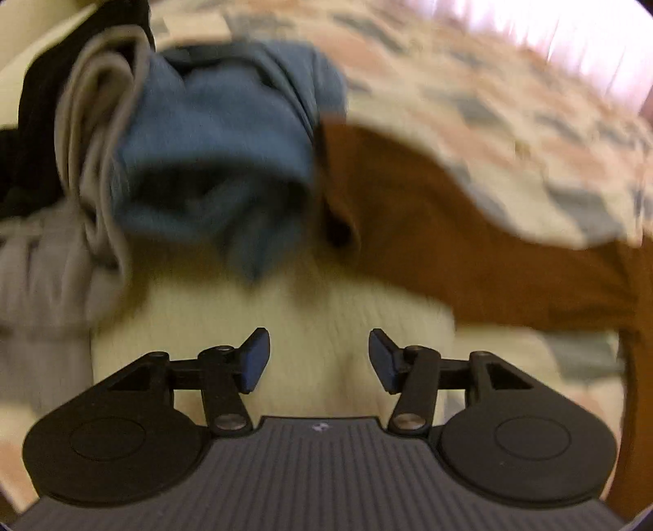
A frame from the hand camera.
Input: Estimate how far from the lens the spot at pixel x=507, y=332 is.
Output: In camera coordinates, the spot at pixel x=507, y=332 has a depth of 24.6 cm.
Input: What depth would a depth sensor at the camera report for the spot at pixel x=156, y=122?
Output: The z-distance from the camera to the spot at pixel x=156, y=122 is 11.6 cm.
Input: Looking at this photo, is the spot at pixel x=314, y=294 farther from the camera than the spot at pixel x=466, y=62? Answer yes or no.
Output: No
